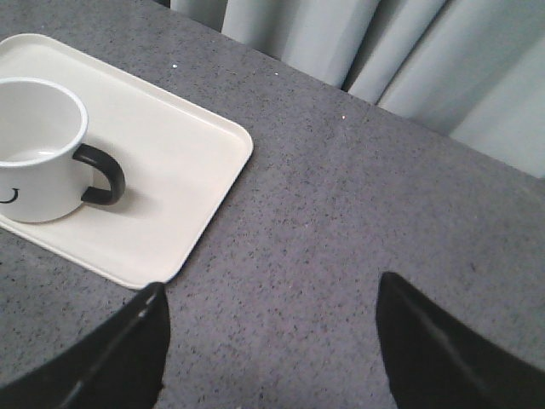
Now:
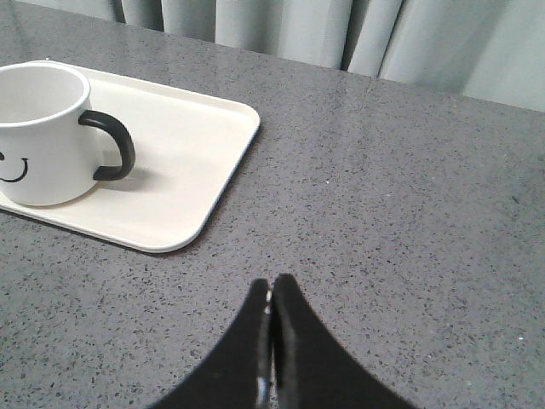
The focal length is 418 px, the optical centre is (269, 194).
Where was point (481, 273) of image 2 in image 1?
hidden
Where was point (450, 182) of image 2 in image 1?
[419, 241]
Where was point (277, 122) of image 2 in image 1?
[269, 147]
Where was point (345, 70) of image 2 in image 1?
[346, 91]
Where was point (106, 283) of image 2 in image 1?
[85, 313]
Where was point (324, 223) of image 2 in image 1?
[295, 272]
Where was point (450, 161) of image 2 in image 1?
[423, 216]
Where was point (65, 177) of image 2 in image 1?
[55, 201]
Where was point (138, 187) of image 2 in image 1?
[124, 210]
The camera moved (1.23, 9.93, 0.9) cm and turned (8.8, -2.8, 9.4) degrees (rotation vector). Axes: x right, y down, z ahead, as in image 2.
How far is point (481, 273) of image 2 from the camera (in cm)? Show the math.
Match in image 1: hidden, so can't triangulate
Estimated depth ≈ 33.8 cm
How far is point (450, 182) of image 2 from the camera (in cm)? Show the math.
Match in image 1: (419, 241)
Lens distortion: small
Without the rotation = (419, 241) rotated by (-8.8, 2.8, -9.4) degrees = (458, 281)
Shift in y = 281 - 182 = 99 px
Pixels from centre = 281 - 194 = 87 px
Depth = (focal length * move down - pixels from centre * move ahead) / shift = (418 * 9.93 - 87 * 0.9) / 99 = (4150.74 - 78.3) / 99 = 4072.44 / 99 = 41.1 cm
